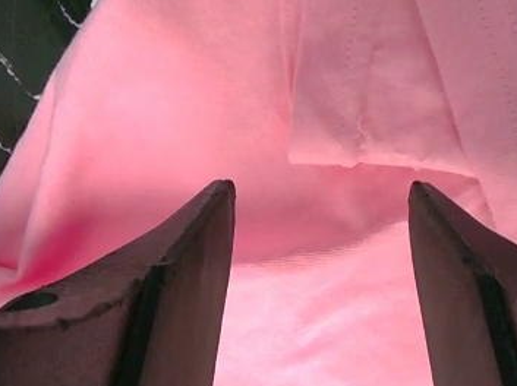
What forward distance along the approach axis separates the fingertips from the pink cloth at pixel (368, 2)?

0.043 metres

How much lateral travel brings the tool tip in line with the pink cloth at pixel (368, 2)?

right 0.013 metres

